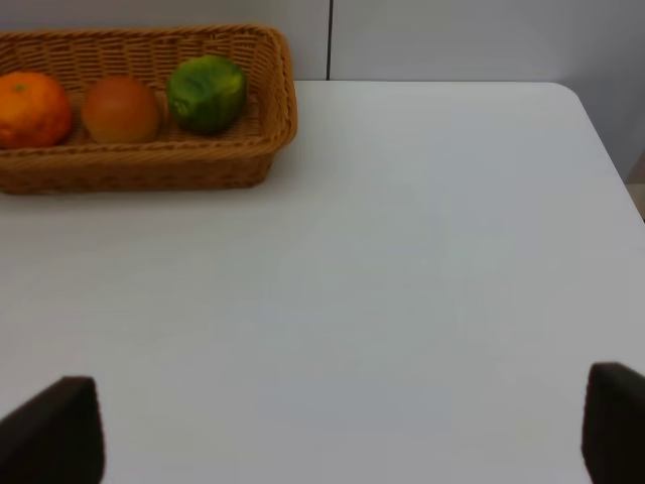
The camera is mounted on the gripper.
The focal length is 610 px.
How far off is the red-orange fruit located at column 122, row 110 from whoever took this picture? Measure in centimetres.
50.7 cm

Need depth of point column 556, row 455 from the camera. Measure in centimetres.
38.1 cm

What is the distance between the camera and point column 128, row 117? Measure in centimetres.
51.0 cm

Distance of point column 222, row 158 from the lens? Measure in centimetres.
47.8 cm

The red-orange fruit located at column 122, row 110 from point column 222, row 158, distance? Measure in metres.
0.102 m

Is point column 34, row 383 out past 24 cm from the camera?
yep

